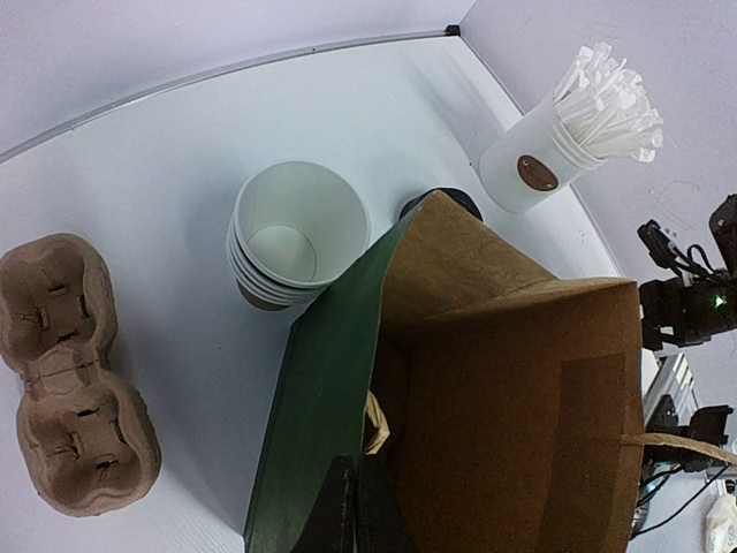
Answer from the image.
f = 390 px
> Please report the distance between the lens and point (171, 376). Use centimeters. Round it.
31 centimeters
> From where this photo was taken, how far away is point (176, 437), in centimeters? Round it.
30 centimeters
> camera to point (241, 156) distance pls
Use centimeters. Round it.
40 centimeters
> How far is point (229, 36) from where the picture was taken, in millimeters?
404 millimeters
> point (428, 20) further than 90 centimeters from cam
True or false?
false
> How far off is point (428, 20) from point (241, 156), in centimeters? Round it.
44 centimeters
